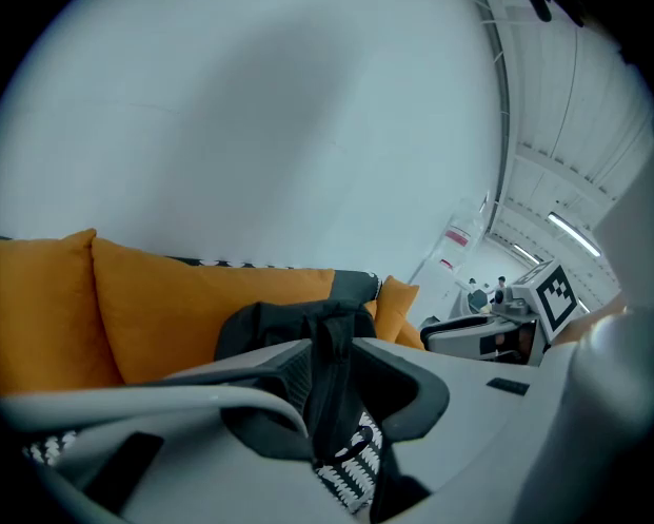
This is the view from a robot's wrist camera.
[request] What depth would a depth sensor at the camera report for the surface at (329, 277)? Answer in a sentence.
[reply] The surface at (329, 277) appears at a camera distance of 41.9 cm.
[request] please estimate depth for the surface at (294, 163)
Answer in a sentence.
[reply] Looking through the camera, the surface at (294, 163) is about 33.2 cm away.
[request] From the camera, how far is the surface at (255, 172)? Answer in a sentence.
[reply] Seen from the camera, the surface at (255, 172) lies at a depth of 30.0 cm.
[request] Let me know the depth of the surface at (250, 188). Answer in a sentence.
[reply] Along the camera's viewing axis, the surface at (250, 188) is 31.2 cm out.
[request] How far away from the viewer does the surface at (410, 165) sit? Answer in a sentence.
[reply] In this image, the depth of the surface at (410, 165) is roughly 52.4 cm.
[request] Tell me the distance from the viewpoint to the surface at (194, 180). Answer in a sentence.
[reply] From the lens, the surface at (194, 180) is about 23.9 cm away.
